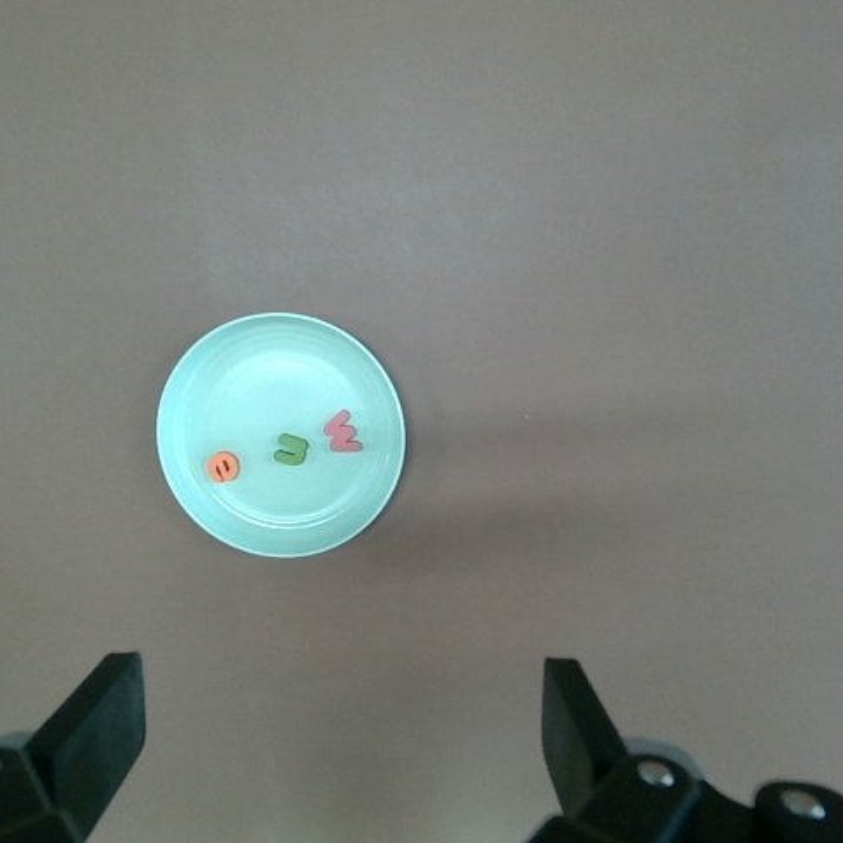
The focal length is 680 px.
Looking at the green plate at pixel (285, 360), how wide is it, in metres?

It's about 0.199 metres across.

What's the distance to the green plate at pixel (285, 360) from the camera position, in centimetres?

It's about 55.0 centimetres away.

